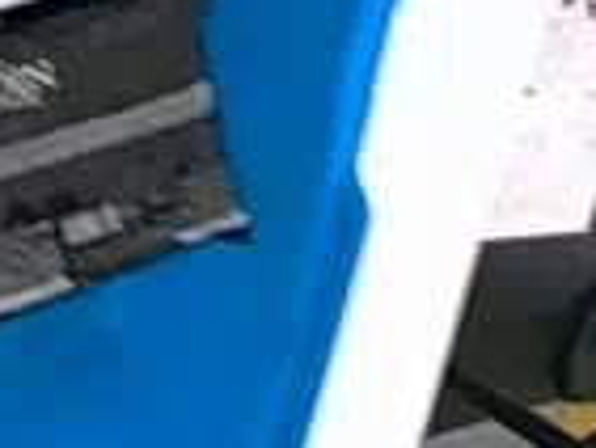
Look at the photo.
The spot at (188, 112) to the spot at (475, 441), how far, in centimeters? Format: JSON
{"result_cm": 209}
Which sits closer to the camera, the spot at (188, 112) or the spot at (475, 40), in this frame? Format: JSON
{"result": "spot at (188, 112)"}
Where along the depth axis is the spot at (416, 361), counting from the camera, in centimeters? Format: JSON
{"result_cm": 45}
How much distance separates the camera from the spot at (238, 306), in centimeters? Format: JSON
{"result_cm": 28}
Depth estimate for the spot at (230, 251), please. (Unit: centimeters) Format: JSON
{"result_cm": 28}
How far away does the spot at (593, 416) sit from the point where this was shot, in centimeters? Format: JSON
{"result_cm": 244}
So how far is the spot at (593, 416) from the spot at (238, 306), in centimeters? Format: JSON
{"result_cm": 231}
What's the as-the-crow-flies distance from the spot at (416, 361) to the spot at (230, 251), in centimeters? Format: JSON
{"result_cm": 19}
